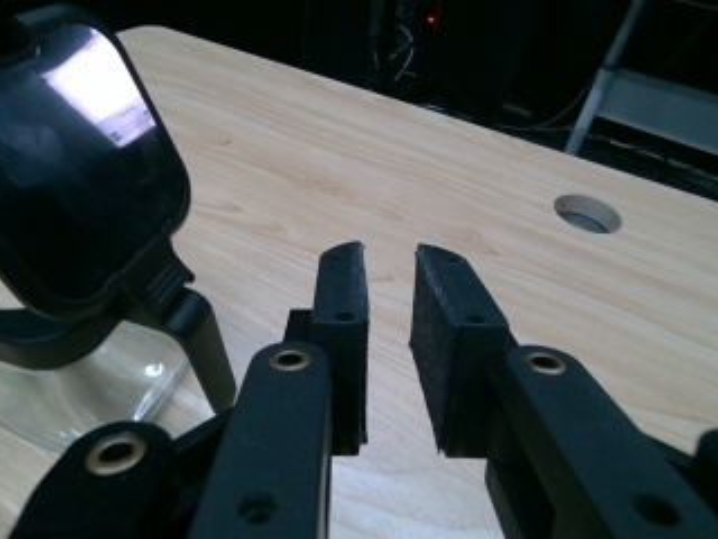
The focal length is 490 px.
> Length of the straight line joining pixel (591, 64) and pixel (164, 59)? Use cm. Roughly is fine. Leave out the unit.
156
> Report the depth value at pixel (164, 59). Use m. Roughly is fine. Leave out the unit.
0.52
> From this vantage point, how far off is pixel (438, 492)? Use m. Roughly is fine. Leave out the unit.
0.20
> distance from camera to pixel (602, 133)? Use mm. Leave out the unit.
1808
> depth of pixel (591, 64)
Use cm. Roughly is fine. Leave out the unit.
163
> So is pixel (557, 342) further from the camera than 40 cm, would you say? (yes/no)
no
